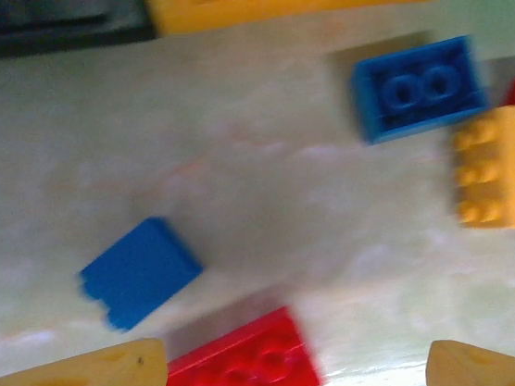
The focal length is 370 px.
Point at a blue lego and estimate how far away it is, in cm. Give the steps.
Location: (422, 88)
Edges: (408, 50), (429, 129)
Apparent size = √((429 − 408)² + (129 − 50)²) = 82 px
Physical size ≈ 3.3 cm
Distance = focal length × physical size ÷ apparent size = 370 × 3.3 ÷ 82 = 14.9 cm
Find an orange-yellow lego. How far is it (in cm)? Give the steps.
Location: (505, 173)
Edges: (501, 108), (506, 227)
Apparent size = √((506 − 501)² + (227 − 108)²) = 119 px
Physical size ≈ 4.7 cm
Distance = focal length × physical size ÷ apparent size = 370 × 4.7 ÷ 119 = 14.6 cm
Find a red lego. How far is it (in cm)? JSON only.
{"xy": [227, 383], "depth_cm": 14.4}
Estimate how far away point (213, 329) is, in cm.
16.4
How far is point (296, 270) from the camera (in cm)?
16.7
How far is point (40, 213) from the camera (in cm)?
16.1
